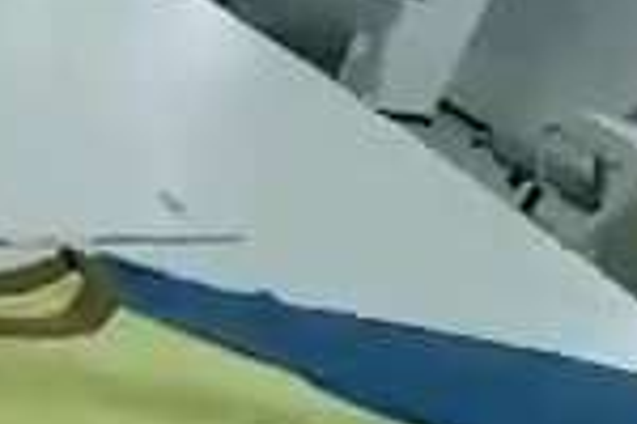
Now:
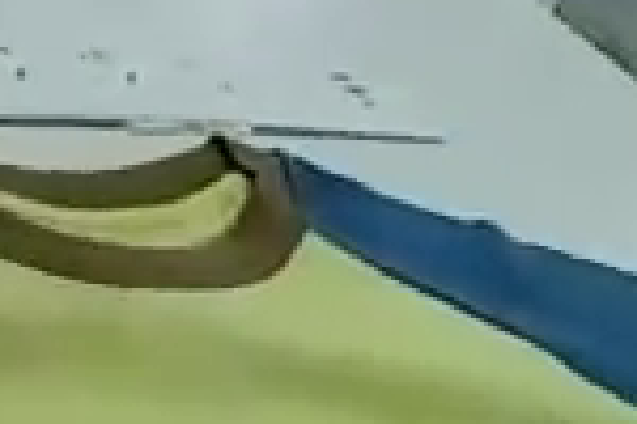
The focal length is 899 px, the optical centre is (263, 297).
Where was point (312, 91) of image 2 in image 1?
[144, 208]
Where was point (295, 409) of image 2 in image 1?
[106, 404]
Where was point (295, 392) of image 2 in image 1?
[106, 395]
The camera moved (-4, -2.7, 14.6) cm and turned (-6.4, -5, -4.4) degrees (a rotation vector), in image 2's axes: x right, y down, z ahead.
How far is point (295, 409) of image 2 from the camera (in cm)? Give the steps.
Match in image 1: (106, 404)
Lens distortion: small
Corrected for the turn = (106, 404) rotated by (6.4, 5, 4.4) degrees = (183, 293)
Parallax in y = 293 - 409 = -116 px
Pixels from centre = 293 - 297 = -4 px
Depth = (focal length · move down - pixels from centre · move ahead) / parallax = (899 · (-2.7) - (-4) · 14.6) / (-116) = (-2427.3 - (-58.4)) / (-116) = -2368.9 / (-116) = 20.4 cm
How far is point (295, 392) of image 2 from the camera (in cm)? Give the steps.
Match in image 1: (106, 395)
Lens distortion: small
Corrected for the turn = (106, 395) rotated by (6.4, 5, 4.4) degrees = (183, 285)
Parallax in x = 183 - 295 = -112 px
Pixels from centre = 183 - 263 = -80 px
Depth = (focal length · move right - pixels from centre · move ahead) / parallax = (899 · (-4) - (-80) · 14.6) / (-112) = (-3596 - (-1168)) / (-112) = -2428 / (-112) = 21.7 cm
